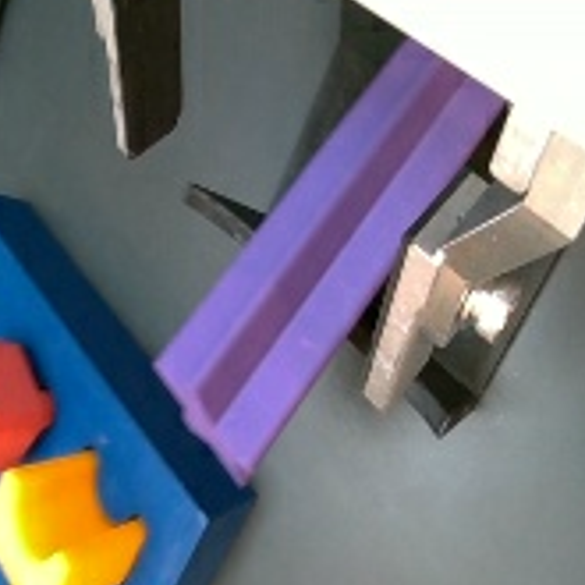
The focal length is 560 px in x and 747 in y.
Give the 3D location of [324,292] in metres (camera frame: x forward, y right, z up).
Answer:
(0.185, 0.010, 0.000)

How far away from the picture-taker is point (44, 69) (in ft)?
1.207

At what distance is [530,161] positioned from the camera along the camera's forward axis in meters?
0.100

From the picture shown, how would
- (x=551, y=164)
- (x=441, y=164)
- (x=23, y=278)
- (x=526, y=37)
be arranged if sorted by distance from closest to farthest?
(x=526, y=37) → (x=551, y=164) → (x=441, y=164) → (x=23, y=278)

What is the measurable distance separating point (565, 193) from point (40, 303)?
0.882 feet

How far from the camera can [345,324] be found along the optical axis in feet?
0.593

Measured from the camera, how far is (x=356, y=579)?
10.44 inches

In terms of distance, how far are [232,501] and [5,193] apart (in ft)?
0.813

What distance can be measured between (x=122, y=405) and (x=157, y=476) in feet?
0.108

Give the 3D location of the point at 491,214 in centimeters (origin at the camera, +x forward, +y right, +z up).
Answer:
(10.4, 3.5, 1.0)

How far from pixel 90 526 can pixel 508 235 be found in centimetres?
22.7

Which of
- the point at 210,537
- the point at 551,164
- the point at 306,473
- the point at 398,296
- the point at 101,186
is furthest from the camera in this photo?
the point at 101,186

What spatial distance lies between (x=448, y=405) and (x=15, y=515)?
0.183 meters

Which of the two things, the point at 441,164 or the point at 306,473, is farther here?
the point at 306,473

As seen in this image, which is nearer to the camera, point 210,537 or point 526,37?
point 526,37

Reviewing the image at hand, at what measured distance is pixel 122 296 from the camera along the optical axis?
0.332 metres

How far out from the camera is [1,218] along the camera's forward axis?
1.076 feet

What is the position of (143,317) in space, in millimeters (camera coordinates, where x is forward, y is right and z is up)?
(325, -89, -11)

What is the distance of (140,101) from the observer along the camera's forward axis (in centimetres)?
13.8

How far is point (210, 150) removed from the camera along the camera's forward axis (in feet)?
1.017

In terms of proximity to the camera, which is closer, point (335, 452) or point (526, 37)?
point (526, 37)

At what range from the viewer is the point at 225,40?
0.309 metres
